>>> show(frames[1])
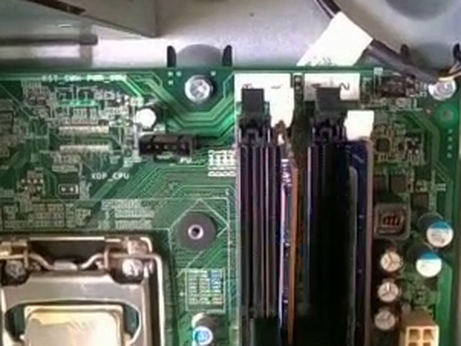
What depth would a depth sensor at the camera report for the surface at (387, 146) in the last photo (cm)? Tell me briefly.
About 18.3 cm.
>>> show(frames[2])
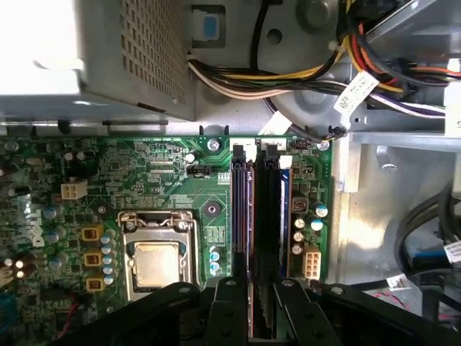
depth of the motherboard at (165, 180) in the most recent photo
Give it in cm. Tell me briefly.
I'd say 19.1 cm.
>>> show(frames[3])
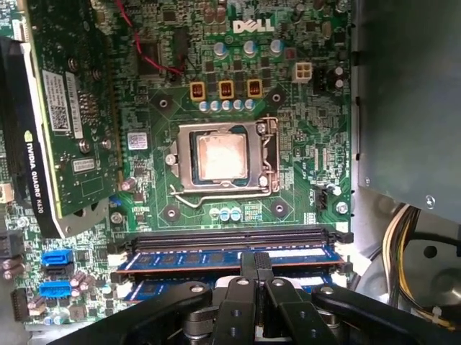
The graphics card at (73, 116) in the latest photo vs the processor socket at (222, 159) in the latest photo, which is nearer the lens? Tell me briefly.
The closer one is the graphics card.
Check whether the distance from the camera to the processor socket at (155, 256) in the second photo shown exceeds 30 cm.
no
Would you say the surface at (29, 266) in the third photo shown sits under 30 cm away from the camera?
yes
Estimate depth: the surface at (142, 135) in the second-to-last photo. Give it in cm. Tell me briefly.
19.1 cm.
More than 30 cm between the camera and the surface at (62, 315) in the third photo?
no
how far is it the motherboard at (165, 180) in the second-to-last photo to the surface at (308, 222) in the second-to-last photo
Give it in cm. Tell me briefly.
I'd say 10.1 cm.
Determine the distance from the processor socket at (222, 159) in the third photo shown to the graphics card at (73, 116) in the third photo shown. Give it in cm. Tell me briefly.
Looks like 9.0 cm.
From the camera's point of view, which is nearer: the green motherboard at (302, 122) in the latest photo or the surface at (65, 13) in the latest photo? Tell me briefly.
The surface at (65, 13) in the latest photo, by the look of it.
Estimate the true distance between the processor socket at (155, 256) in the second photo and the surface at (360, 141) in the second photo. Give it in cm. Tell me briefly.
About 15.4 cm.
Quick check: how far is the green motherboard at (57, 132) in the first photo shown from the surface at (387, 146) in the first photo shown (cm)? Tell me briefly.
I'd say 9.9 cm.
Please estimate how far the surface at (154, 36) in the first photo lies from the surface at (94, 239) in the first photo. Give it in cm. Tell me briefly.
It comes to 6.4 cm.
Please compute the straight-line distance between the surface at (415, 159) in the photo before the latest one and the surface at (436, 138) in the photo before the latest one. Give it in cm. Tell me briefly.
It's about 11.4 cm.
